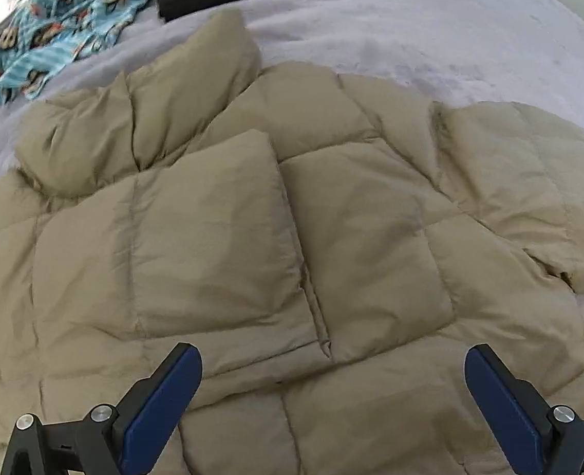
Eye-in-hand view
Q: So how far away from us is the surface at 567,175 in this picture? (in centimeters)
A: 19.6 centimeters.
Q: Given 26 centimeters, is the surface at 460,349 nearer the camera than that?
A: Yes.
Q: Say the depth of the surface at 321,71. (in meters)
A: About 0.224 meters.
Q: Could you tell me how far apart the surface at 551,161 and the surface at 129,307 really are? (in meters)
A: approx 0.331 meters
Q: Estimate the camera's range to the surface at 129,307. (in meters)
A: About 0.148 meters from the camera.
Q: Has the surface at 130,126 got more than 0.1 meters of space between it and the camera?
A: Yes.
